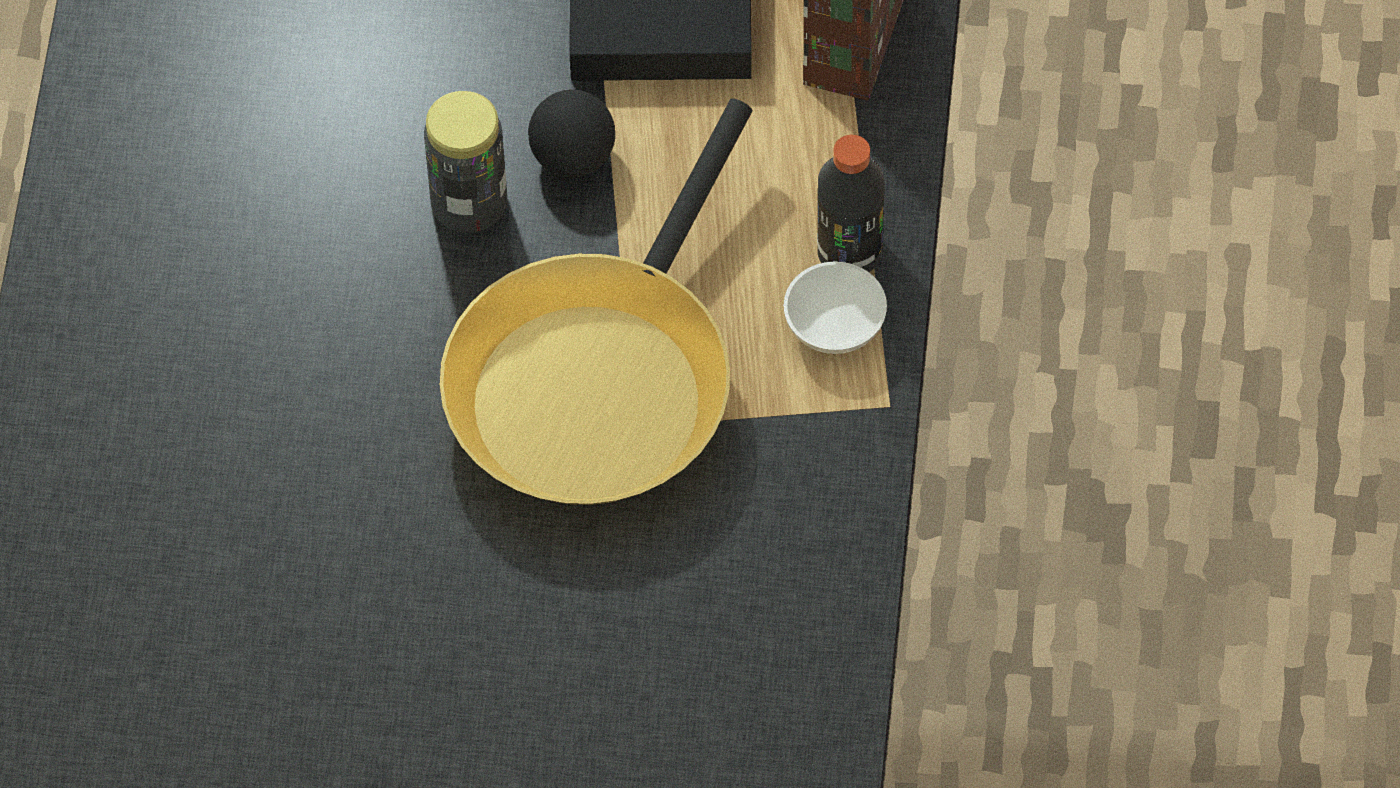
<question>Compute the depth of the ball at pixel (571, 133) in camera coordinates. Report lengths in cm. Reply in plain English.</question>
<answer>By my estimate, the ball at pixel (571, 133) is 486 centimetres from the camera.</answer>
<question>Is the surface at (960, 75) nearer to the camera than the bottle at pixel (850, 206), or the other way round? Reply in plain English.</question>
<answer>Of the bottle at pixel (850, 206) and the surface at (960, 75), the lower depth value goes to the bottle at pixel (850, 206).</answer>
<question>What depth does the camera see the surface at (52, 405) at in cm? Reply in plain English.</question>
<answer>Along the camera's viewing axis, the surface at (52, 405) is 481 centimetres out.</answer>
<question>How far does the camera sit from the pan at pixel (593, 363) in cm? Reply in plain English.</question>
<answer>The depth of the pan at pixel (593, 363) is 482 centimetres.</answer>
<question>Guess how far the bowl at pixel (835, 307) is from the lens. Report lengths in cm. Reply in plain English.</question>
<answer>The photo places the bowl at pixel (835, 307) at a depth of 485 centimetres.</answer>
<question>What is the distance between the camera and the surface at (806, 277) in cm? Reply in plain English.</question>
<answer>The camera is separated from the surface at (806, 277) by 484 centimetres.</answer>
<question>How far from the camera would you say the surface at (766, 463) is in cm? Reply in plain English.</question>
<answer>From where the picture was taken, the surface at (766, 463) is about 478 centimetres away.</answer>
<question>What's the camera depth reading for the surface at (291, 264) in cm? Reply in plain English.</question>
<answer>Measured from the camera, the surface at (291, 264) is 488 centimetres away.</answer>
